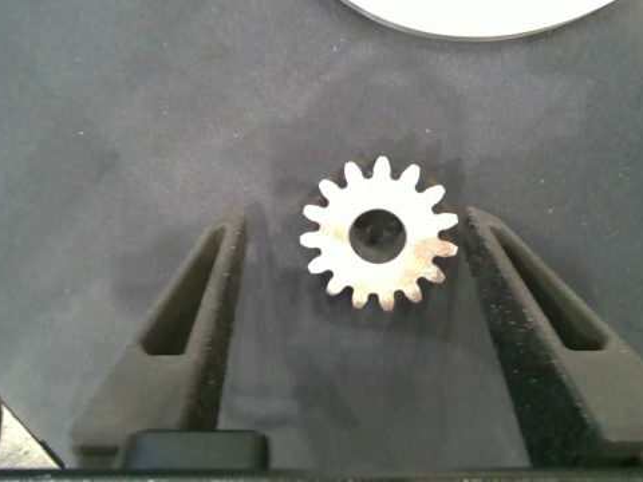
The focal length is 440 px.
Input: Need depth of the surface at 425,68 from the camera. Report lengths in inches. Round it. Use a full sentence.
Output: The depth at the surface at 425,68 is 5 inches.
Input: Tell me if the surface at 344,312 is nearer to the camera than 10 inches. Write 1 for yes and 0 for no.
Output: 1
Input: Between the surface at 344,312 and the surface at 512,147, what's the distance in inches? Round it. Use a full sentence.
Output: The direct distance between the surface at 344,312 and the surface at 512,147 works out to 3 inches.
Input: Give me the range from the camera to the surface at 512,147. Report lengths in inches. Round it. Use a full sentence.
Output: The surface at 512,147 has a depth from the camera of 5 inches.
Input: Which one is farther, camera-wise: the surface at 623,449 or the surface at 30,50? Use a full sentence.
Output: Of the surface at 623,449 and the surface at 30,50, the more distant from the viewpoint is the surface at 30,50.
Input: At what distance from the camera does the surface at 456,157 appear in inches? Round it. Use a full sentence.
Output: The surface at 456,157 sits 5 inches from the camera.
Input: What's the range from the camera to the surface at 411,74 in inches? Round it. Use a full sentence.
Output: In this image, the depth of the surface at 411,74 is roughly 5 inches.
